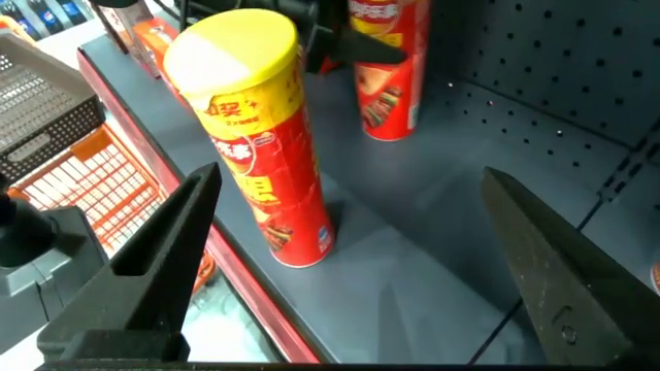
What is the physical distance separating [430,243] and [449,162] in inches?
4.16

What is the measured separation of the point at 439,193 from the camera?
34.8 cm

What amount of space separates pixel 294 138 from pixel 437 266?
184 mm

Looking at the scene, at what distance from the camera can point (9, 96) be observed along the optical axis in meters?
0.770

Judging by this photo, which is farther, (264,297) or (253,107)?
(264,297)

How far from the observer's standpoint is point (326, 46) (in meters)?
0.285

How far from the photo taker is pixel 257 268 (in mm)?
333

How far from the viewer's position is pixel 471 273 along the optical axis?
0.953ft

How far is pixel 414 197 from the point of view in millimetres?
351

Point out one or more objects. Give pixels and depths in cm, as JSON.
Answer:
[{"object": "held can", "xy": [390, 92], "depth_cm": 35.5}]

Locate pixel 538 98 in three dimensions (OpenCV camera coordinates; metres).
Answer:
(0.198, -0.085, 0.316)

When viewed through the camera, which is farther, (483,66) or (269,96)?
(483,66)

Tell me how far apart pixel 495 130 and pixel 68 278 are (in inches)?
23.04

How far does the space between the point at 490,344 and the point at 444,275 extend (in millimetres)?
62

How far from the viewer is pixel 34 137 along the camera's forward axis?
1.997ft

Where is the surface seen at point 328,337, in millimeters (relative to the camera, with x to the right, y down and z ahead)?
(-2, 126, 280)

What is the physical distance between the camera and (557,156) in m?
0.336

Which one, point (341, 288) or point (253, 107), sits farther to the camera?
point (341, 288)
